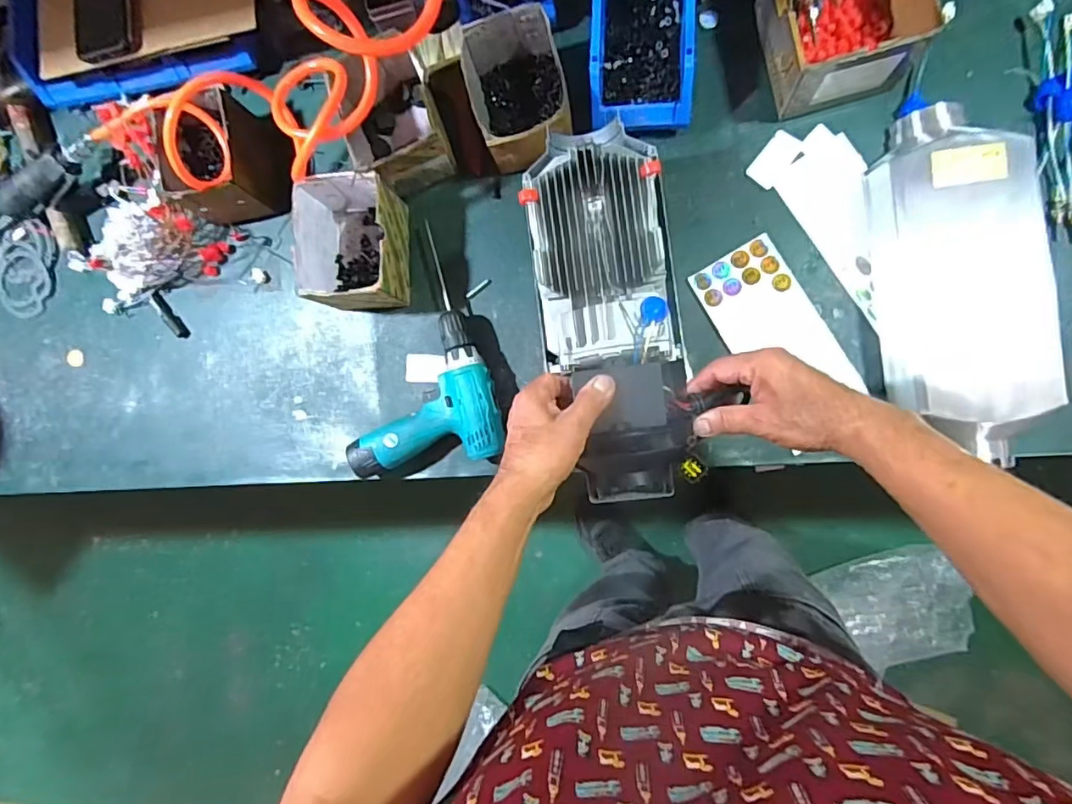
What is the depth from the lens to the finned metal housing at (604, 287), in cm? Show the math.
Opposite edges: (582, 134), (633, 501)
Physical size across the line of sight: about 35.1 cm
Size in the image = sqrt((633 - 582)^2 + (501 - 134)^2) = 371 px
Focal length: about 560 px
Depth = focal length * physical size / size in the image = 560 * 35.1 / 371 = 53.0 cm
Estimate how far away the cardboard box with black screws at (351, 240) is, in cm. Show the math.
Opposite edges: (353, 171), (353, 311)
Physical size across the line of sight: about 17.6 cm
Size in the image = 311 - 171 = 140 px
Depth = focal length * physical size / size in the image = 560 * 17.6 / 140 = 70.4 cm
